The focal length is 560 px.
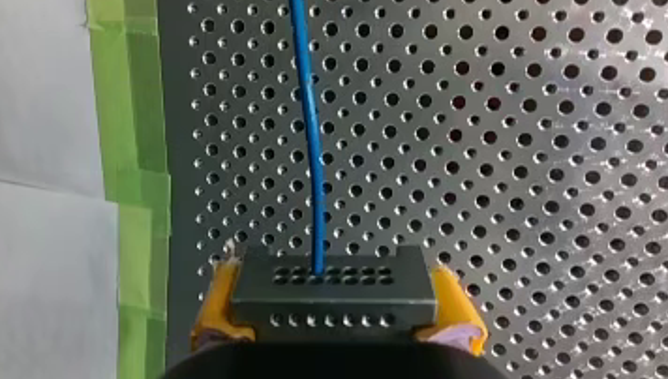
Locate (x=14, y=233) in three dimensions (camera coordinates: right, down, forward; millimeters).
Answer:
(-251, 35, 440)

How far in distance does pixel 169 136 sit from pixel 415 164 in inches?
6.62

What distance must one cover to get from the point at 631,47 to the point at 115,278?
0.38m

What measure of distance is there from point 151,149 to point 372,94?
160mm

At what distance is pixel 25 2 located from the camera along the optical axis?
0.39m

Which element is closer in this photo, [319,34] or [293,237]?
[319,34]

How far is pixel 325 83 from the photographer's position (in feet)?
1.17

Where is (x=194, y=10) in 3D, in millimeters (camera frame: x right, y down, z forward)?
(-90, -115, 365)

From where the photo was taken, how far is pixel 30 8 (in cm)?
38.6

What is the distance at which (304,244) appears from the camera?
38.7 cm

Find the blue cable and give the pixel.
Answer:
(306, 102)

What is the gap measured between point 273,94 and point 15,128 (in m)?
0.20

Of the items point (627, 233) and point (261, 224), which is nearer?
point (627, 233)

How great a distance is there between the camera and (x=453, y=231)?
1.195 feet

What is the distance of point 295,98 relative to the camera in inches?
14.43

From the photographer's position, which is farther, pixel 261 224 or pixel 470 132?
pixel 261 224

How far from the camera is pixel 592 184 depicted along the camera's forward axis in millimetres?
340

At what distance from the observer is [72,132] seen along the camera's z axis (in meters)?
0.40
